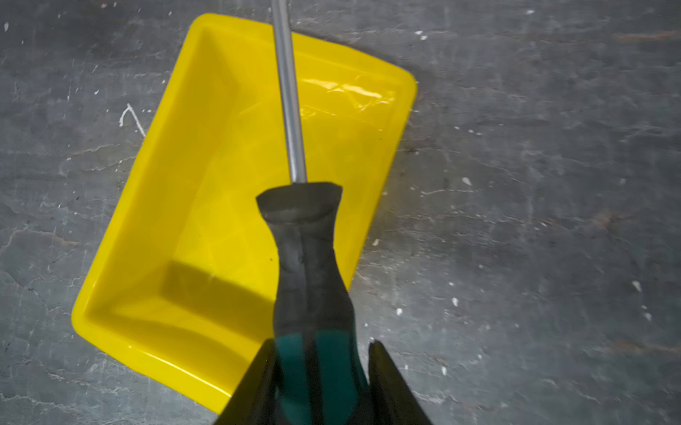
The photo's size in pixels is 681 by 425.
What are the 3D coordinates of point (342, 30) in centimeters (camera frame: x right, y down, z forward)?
(0.1, -17.9, 25.6)

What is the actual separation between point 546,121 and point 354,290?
0.234 metres

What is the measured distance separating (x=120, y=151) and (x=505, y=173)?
1.292 ft

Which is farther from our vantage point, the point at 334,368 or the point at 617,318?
the point at 617,318

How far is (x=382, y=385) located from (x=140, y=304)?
229mm

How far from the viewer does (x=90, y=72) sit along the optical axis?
264 millimetres

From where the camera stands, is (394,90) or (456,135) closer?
(394,90)

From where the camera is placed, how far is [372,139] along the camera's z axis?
24.0 cm

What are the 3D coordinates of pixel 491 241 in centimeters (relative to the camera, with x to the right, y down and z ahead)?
(13.7, 2.5, 23.2)

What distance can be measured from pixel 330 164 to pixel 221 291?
15.6 cm

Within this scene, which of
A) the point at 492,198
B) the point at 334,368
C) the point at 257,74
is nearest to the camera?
the point at 334,368

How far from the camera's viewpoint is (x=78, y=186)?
25.2 cm

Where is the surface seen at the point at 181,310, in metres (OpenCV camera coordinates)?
(-0.151, 0.087, 0.227)

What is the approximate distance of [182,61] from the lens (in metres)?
0.179

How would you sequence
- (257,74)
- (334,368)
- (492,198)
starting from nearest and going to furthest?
1. (334,368)
2. (257,74)
3. (492,198)

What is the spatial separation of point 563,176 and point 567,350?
0.470 feet

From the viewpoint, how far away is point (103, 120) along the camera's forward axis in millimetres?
258

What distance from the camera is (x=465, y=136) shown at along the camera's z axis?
9.55 inches

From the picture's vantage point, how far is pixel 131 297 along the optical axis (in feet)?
0.652

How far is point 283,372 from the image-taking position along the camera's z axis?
72mm

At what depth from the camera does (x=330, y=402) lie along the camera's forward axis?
6.9cm

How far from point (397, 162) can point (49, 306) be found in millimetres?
383
